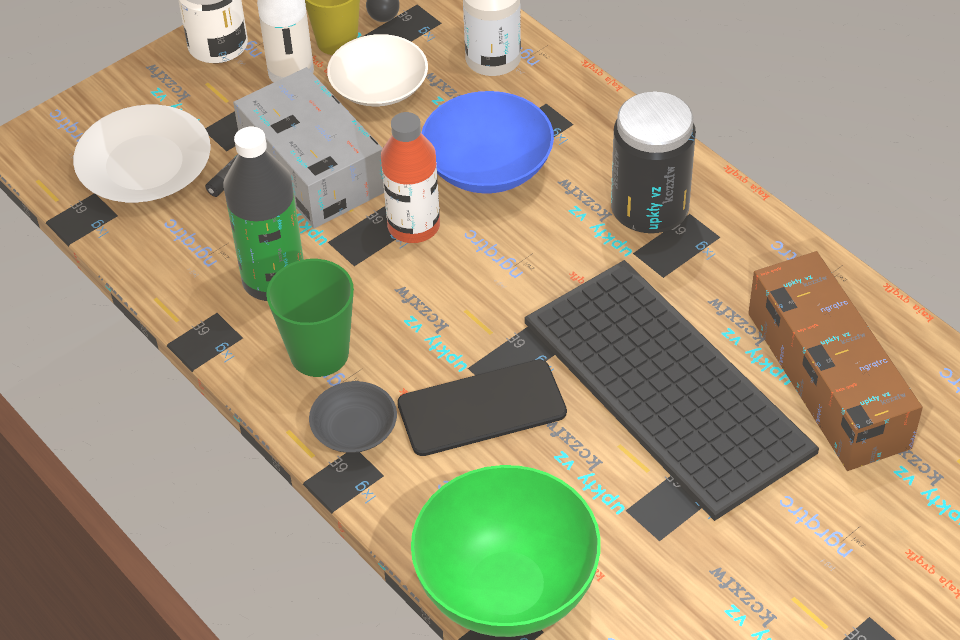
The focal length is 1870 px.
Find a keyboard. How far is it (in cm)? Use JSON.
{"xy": [671, 389], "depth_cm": 184.3}
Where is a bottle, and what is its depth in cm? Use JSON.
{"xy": [410, 181], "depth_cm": 192.5}
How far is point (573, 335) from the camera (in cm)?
189.0
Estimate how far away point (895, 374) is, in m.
1.782
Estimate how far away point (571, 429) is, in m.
1.837
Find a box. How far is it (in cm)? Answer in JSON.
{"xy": [315, 145], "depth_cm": 200.1}
